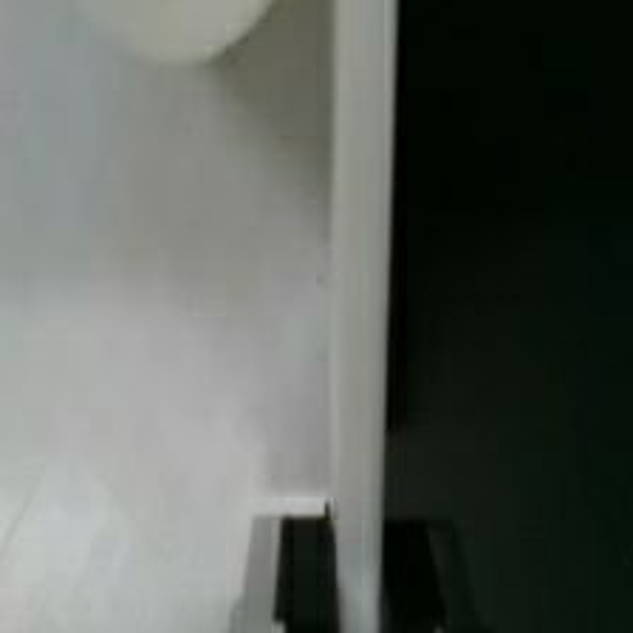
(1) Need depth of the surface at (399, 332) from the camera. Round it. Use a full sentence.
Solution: The surface at (399, 332) sits 4 inches from the camera.
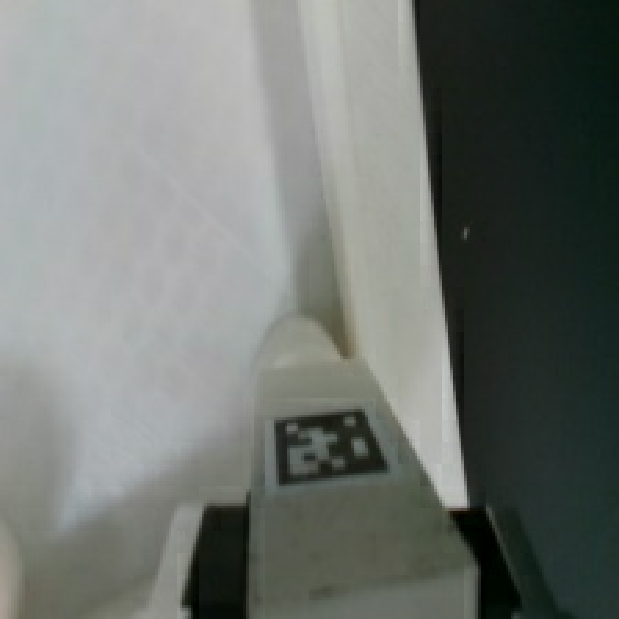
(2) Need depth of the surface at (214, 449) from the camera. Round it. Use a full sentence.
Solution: The surface at (214, 449) sits 6 inches from the camera.
